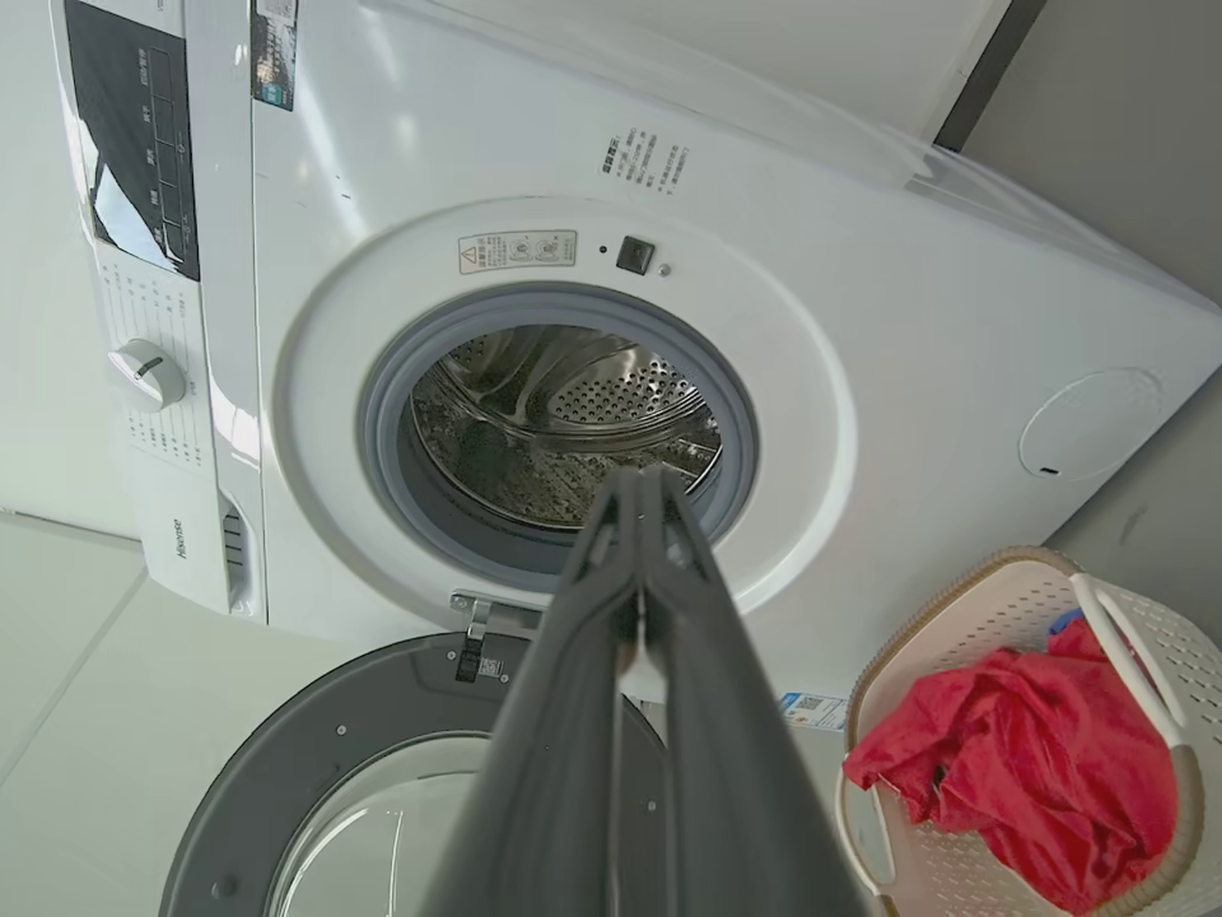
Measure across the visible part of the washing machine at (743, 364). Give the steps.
Real size ≈ 87.1 cm
Opposite edges: (127, 454), (1202, 298)
Size in pixels = sqrt((1202 - 127)^2 + (454 - 298)^2) = 1086 px
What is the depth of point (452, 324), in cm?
46.3
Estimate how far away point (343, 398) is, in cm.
50.3
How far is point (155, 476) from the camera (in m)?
0.554
